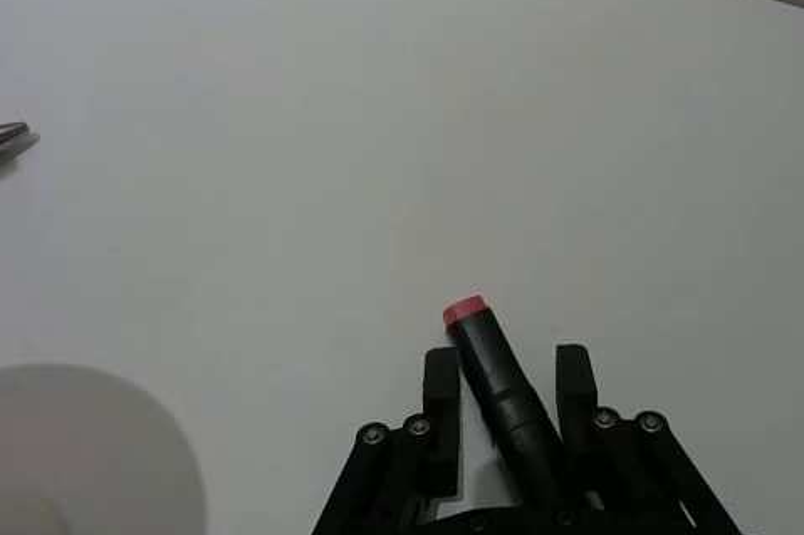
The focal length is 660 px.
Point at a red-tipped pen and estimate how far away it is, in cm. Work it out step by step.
Location: (480, 346)
Edges: (483, 421), (539, 397)
Size in pixels = sqrt((539 - 483)**2 + (421 - 397)**2) = 61 px
Real size ~ 1.5 cm
Depth = focal length * real size / size in pixels = 660 * 1.5 / 61 = 16.2 cm
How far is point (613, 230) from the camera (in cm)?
22.0
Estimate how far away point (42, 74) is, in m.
0.233
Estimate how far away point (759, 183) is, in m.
0.231
